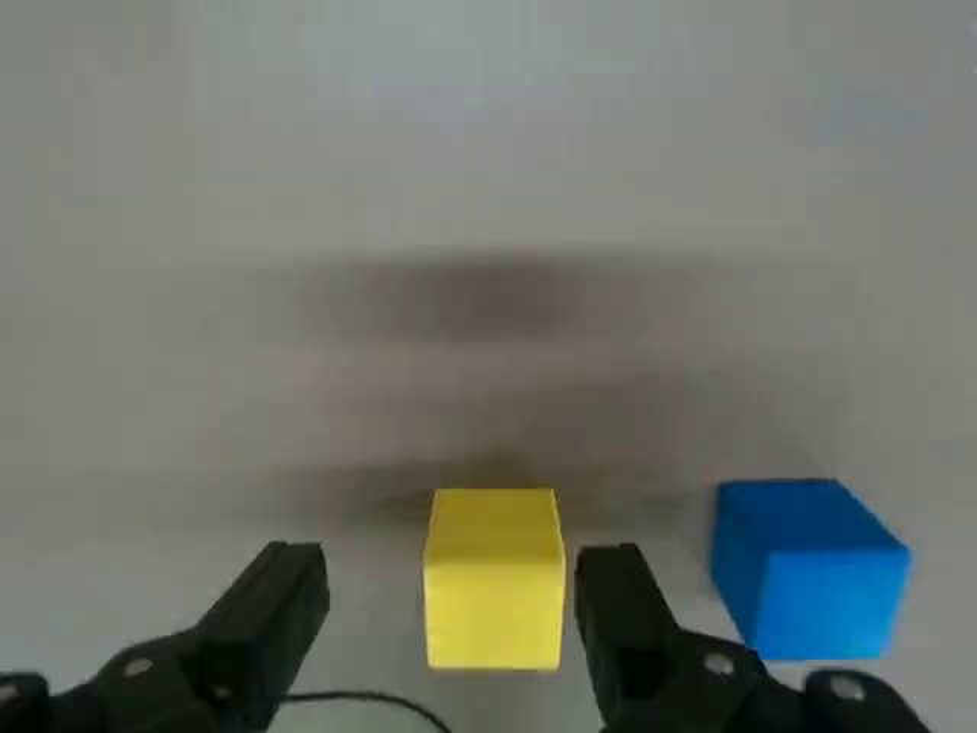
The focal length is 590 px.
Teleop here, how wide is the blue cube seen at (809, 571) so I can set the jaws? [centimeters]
6.9 cm

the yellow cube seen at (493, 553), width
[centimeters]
4.7 cm

